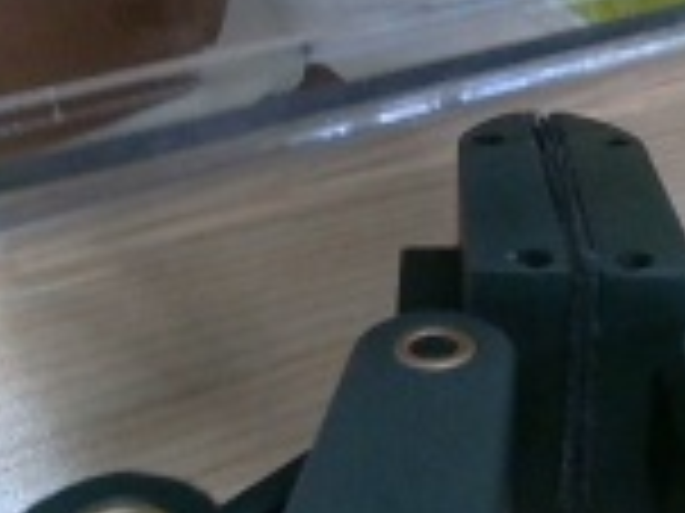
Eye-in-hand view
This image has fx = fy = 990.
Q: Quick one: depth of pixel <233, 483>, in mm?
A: 147 mm
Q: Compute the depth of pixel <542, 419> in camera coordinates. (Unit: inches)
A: 3.5 in
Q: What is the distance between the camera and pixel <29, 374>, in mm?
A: 153 mm
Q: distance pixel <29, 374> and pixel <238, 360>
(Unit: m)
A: 0.030 m
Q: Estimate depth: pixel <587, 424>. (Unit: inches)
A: 3.4 in
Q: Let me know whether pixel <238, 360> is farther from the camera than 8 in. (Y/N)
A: N
